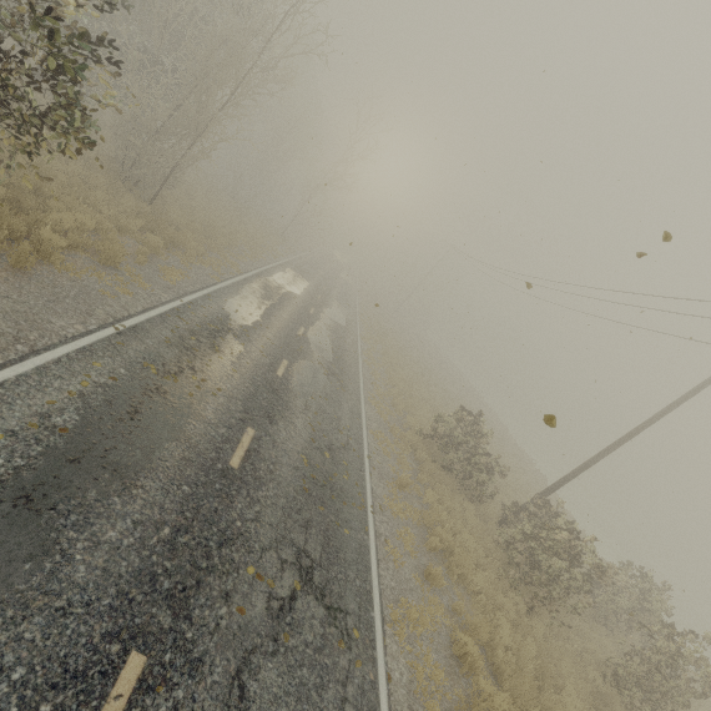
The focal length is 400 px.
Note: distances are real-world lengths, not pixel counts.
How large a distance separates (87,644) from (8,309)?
604cm

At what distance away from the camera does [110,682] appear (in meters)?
3.91

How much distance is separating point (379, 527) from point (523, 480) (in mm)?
19864

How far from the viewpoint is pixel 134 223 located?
13.9 meters

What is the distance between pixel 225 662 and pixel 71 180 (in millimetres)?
15078

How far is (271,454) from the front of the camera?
8.76m

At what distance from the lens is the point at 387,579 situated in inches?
337

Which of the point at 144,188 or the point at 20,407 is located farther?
the point at 144,188

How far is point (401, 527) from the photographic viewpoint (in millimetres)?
10796

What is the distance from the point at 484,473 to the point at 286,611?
11412mm

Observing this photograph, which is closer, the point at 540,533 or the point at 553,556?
the point at 553,556

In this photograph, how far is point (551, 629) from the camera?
11938mm

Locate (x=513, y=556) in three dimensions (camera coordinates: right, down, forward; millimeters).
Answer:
(5130, 6536, 13023)

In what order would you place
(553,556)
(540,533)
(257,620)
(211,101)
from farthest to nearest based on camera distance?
1. (211,101)
2. (540,533)
3. (553,556)
4. (257,620)

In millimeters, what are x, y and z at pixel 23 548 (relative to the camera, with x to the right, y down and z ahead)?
(-3538, 2049, 4300)

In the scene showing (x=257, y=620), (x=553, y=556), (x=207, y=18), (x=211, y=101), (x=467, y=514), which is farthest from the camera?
(x=207, y=18)

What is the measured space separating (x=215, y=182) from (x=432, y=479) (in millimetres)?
33099

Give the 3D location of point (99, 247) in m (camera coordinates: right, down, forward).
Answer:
(-6.90, -2.91, 10.75)

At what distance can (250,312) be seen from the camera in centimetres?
1524

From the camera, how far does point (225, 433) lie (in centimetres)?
822

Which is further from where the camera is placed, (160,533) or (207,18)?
(207,18)
